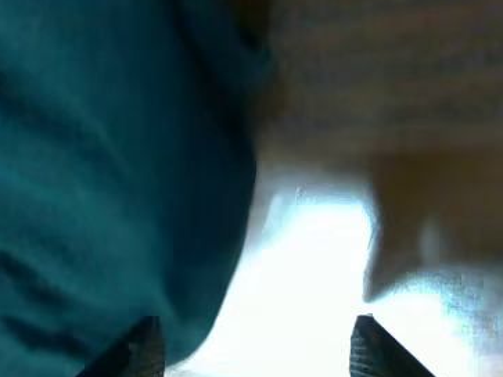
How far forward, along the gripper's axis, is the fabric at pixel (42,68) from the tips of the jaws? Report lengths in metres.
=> The gripper's remaining advance to be level with the fabric at pixel (42,68) is 0.018 m.
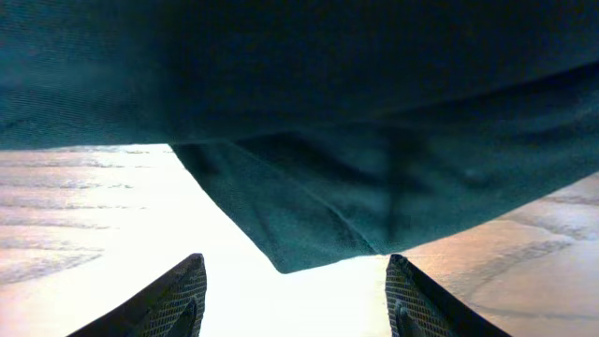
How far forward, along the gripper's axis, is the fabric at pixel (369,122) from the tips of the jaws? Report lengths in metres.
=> The gripper's remaining advance to be level with the fabric at pixel (369,122) is 0.027 m.
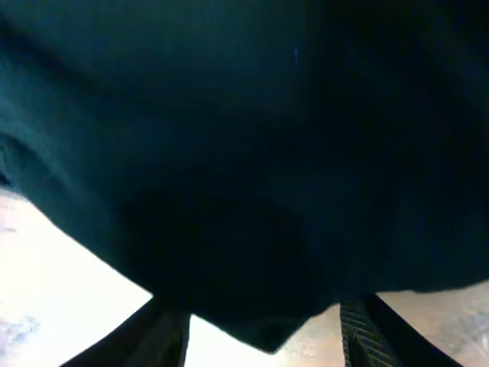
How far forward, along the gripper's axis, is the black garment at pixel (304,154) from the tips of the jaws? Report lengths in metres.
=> The gripper's remaining advance to be level with the black garment at pixel (304,154) is 0.013 m.
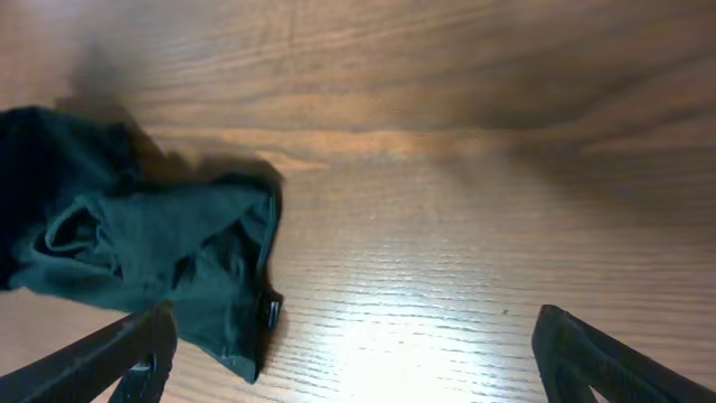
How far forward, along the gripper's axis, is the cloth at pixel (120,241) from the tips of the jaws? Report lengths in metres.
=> The gripper's remaining advance to be level with the cloth at pixel (120,241) is 0.151 m.
